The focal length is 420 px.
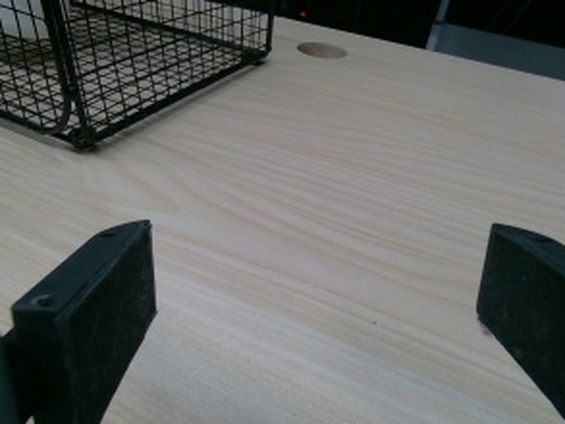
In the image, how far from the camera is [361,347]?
0.491 feet

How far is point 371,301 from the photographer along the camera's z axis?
0.548ft

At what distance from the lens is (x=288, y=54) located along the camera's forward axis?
386 mm

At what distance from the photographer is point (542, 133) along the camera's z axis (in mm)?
307

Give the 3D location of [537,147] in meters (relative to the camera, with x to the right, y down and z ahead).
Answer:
(0.175, -0.044, 0.290)

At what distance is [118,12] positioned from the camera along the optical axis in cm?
42.6

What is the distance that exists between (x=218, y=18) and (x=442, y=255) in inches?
14.53

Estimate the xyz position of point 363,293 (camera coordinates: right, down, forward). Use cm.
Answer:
(3.3, 3.3, 17.0)

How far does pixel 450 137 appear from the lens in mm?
287

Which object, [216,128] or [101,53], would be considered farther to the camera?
[101,53]

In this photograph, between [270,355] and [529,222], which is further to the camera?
[529,222]

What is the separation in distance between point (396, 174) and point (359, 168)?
0.021 m

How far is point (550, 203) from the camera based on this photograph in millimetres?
236

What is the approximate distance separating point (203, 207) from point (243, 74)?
178 mm

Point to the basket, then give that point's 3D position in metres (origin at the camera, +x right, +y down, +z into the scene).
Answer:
[74, 68], at (-0.100, -0.069, 0.198)

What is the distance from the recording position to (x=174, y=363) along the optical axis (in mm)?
138

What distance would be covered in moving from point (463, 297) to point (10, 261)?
0.602 ft

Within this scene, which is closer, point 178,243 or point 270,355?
point 270,355
